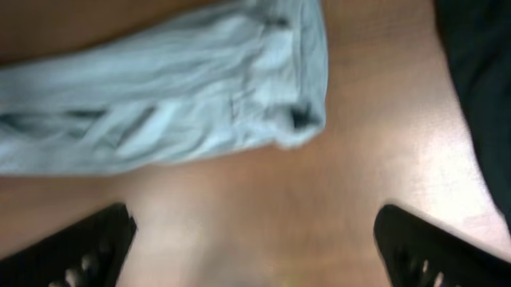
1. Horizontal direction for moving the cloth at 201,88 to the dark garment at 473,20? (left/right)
right
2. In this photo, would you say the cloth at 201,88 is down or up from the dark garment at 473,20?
down
